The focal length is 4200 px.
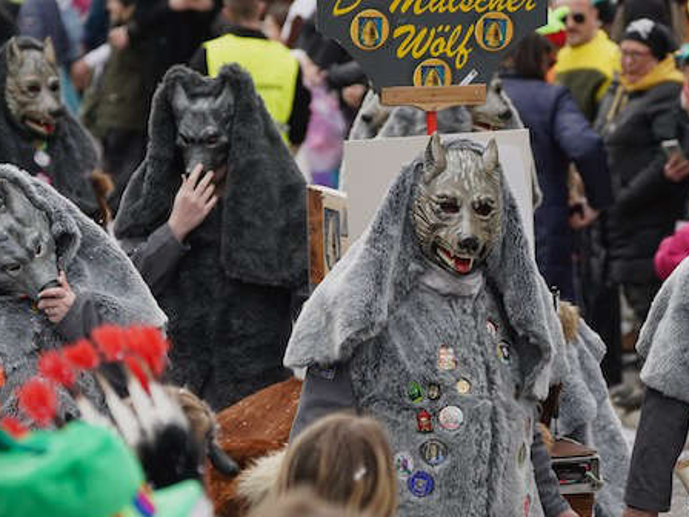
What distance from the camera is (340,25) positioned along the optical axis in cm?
1351

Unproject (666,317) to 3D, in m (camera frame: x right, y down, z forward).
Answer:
(0.92, 0.17, 11.96)

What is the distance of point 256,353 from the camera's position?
1522 centimetres

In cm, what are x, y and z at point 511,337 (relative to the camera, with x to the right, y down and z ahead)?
(45, 21, 1126)

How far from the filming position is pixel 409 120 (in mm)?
18028

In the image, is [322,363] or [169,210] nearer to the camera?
[322,363]

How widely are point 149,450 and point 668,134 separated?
13994 mm

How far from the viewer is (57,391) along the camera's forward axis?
1176 centimetres

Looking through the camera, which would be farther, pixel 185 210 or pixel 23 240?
pixel 185 210

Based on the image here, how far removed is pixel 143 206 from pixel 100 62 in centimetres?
1328

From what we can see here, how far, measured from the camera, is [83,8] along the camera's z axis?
109 ft

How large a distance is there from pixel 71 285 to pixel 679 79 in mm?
10457

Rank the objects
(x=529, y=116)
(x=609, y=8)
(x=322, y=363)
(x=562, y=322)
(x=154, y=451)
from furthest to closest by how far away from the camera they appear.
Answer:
(x=609, y=8), (x=529, y=116), (x=562, y=322), (x=322, y=363), (x=154, y=451)

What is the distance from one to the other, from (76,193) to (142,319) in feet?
17.9

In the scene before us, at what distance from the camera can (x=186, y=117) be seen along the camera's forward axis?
15.2 meters

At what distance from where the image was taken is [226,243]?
15028 millimetres

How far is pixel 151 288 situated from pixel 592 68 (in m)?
9.73

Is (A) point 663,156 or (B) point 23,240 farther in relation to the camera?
(A) point 663,156

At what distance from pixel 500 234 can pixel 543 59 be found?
10343 millimetres

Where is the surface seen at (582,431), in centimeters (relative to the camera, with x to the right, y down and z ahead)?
(75, 55, 1325)

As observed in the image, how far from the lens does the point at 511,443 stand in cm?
1102

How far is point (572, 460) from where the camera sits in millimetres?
12354

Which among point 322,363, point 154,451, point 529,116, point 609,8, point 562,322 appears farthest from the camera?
point 609,8
